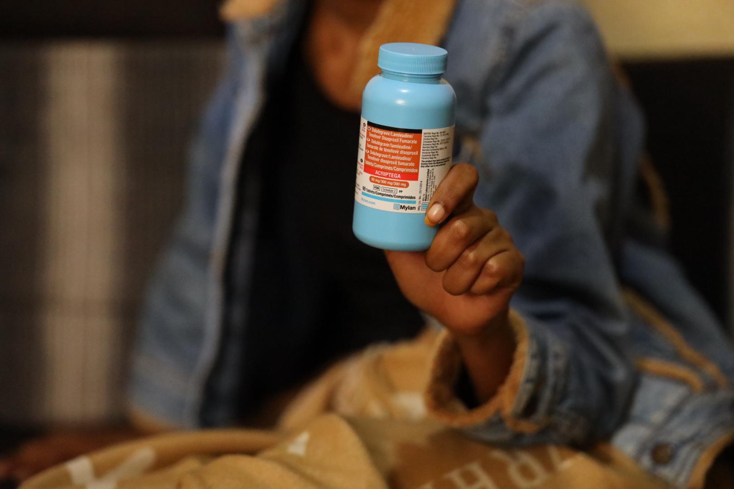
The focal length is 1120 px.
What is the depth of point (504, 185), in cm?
88.0
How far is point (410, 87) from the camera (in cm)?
66.3
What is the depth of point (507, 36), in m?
0.888
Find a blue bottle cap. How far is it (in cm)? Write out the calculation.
Location: (412, 59)
Endpoints: (378, 56), (446, 61)
Size in the image = √((446 − 378)² + (61 − 56)²) = 68 px
Actual size ≈ 4.1 cm
Depth = focal length × actual size / size in the image = 1120 × 4.1 / 68 = 67.5 cm
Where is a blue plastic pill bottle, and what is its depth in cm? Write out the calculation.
Location: (402, 146)
Endpoints: (389, 248), (417, 44)
Size in the image = √((417 − 389)² + (248 − 44)²) = 206 px
Actual size ≈ 12.3 cm
Depth = focal length × actual size / size in the image = 1120 × 12.3 / 206 = 66.9 cm
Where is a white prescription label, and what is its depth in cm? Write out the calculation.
Location: (401, 165)
Endpoints: (354, 188), (453, 141)
Size in the image = √((453 − 354)² + (188 − 141)²) = 110 px
Actual size ≈ 6.5 cm
Depth = focal length × actual size / size in the image = 1120 × 6.5 / 110 = 66.2 cm
